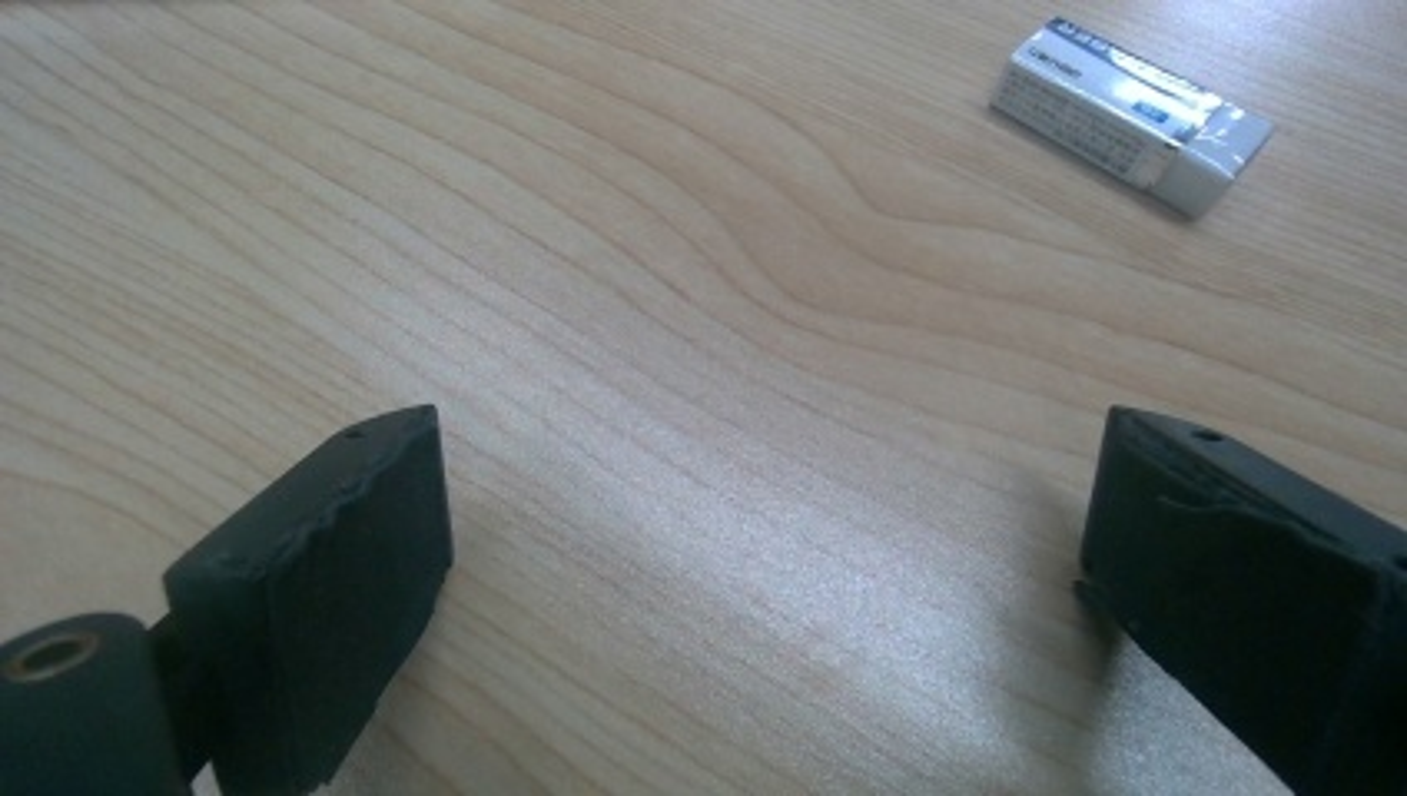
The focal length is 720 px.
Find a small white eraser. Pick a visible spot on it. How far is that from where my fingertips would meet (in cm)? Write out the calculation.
Where the fingertips would meet: at (759, 439), depth ≈ 11.2 cm
Small white eraser: at (1133, 114), depth ≈ 12.4 cm
Ahead = object depth − fingertip depth = 12.4 − 11.2 = 1.2 cm
Right of the fingertips ≈ 6.6 cm
Down from the fingertips ≈ -5.6 cm
Distance = √(ahead² + right² + down²) = √(1.2² + 6.6² + (-5.6)²) = 8.7 cm
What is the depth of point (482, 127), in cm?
13.8
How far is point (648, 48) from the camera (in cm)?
14.9
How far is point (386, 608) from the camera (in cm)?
7.3
